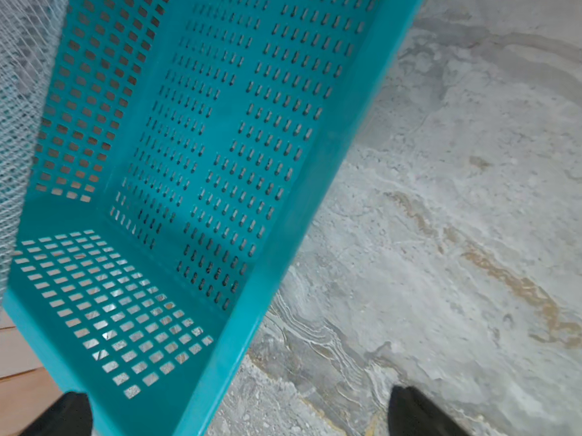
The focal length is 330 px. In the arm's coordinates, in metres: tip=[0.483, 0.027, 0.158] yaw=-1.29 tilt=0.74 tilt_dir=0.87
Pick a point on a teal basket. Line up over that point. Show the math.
Teal basket: pixel (236, 26)
Spot straight below the gripper: (340, 312)
Error right in the image: about -0.077 m
Error up in the image: about 0.214 m
Image right, in the arm's axes = (cos(yaw), sin(yaw)) = (cos(-1.29), sin(-1.29)) = (0.277, -0.961)
Image up, in the arm's axes = (-sin(yaw), cos(yaw)) = (0.961, 0.277)
Move = error right * image right + error up * image up = -0.077 * (0.277, -0.961) + 0.214 * (0.961, 0.277) = (0.184, 0.133) m
Target = tip + move = (0.483, 0.027) + (0.184, 0.133) = (0.667, 0.160) m
Length of the move = sqrt(0.184^2 + 0.133^2) = 0.227 m
Lined up already (within 0.02 m)? 0.227 >= 0.02, so no
